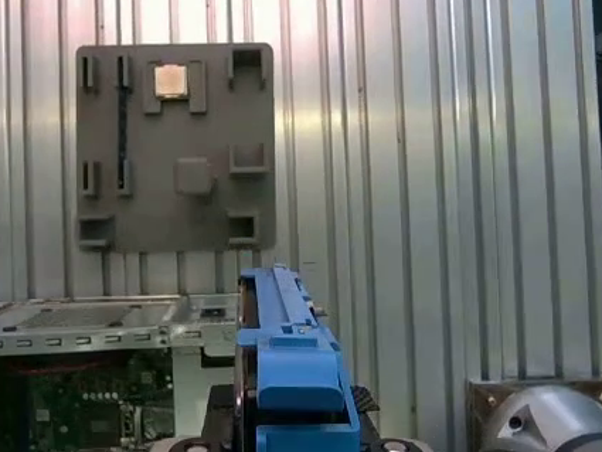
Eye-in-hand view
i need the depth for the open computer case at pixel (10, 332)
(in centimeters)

41.2 cm

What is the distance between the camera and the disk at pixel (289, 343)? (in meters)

0.136 m

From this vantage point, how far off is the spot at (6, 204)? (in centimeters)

56.4 cm

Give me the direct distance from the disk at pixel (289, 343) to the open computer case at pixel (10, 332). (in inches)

14.0 in

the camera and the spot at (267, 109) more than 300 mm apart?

Yes

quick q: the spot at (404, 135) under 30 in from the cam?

Yes

